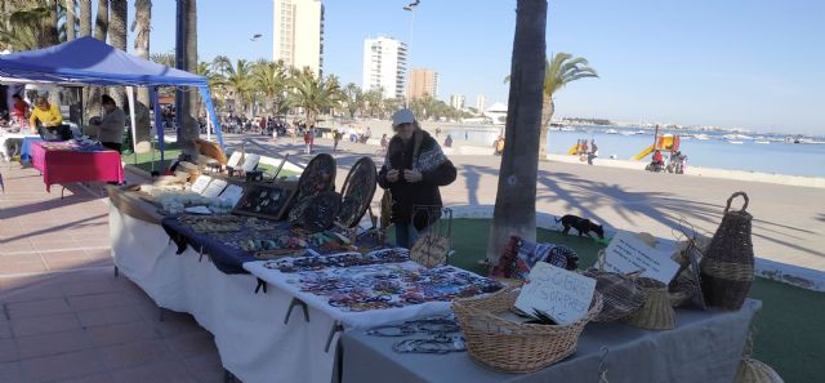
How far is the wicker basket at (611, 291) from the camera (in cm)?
212.1
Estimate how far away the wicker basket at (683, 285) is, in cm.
244.7
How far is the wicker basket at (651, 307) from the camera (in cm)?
213.5
